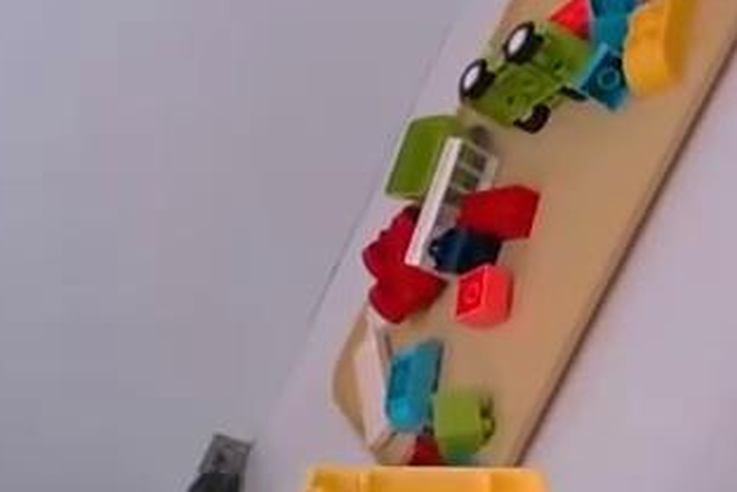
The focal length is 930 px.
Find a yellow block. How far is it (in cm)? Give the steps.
Pixel: (658, 48)
Edge pixels: (628, 34), (691, 41)
Apparent size = sqrt((691 - 628)**2 + (41 - 34)**2) = 63 px
Physical size ~ 3.7 cm
Depth = focal length * physical size / apparent size = 930 * 3.7 / 63 = 54.6 cm
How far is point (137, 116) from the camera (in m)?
0.771
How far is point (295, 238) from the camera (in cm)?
85.2
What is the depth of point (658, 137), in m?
0.522
